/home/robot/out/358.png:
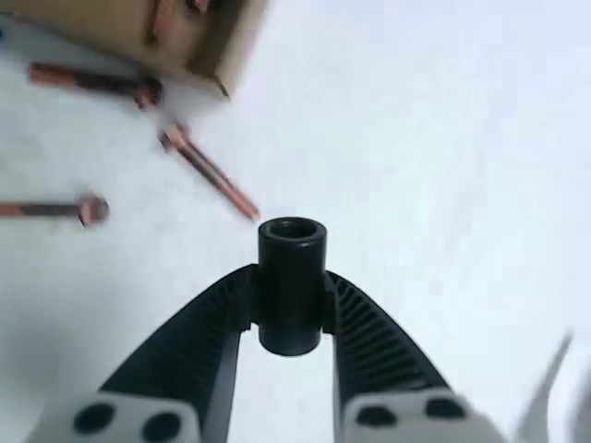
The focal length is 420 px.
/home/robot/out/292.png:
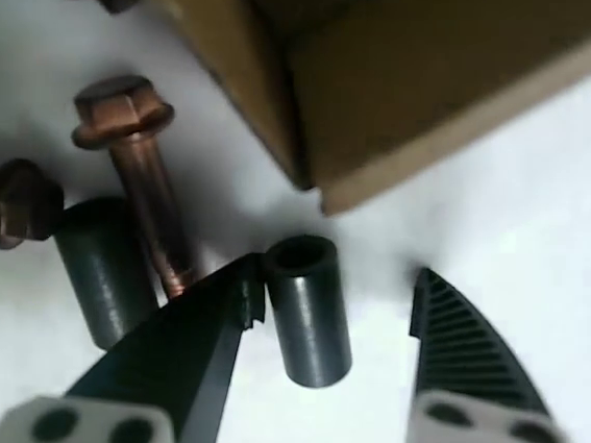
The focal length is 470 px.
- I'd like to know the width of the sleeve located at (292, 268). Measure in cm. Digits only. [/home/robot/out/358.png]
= 2.2
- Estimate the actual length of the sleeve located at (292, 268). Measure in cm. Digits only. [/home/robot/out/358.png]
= 4.4
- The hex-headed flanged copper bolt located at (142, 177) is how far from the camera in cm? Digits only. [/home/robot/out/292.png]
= 11.0
